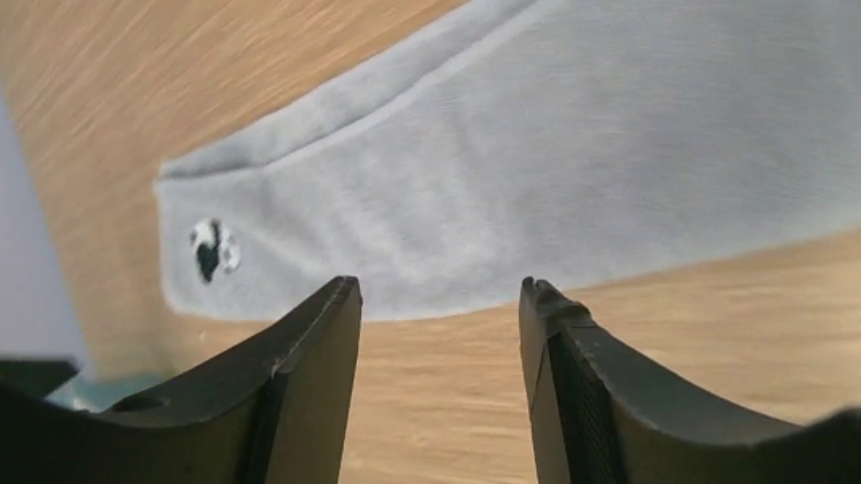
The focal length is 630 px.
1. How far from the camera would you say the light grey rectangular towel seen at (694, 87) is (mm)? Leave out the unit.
225
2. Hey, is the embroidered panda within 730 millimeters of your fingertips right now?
Yes.
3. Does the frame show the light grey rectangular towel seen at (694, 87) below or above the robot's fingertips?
Above.
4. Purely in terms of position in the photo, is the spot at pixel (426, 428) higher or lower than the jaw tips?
Lower.
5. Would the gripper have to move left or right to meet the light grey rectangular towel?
right
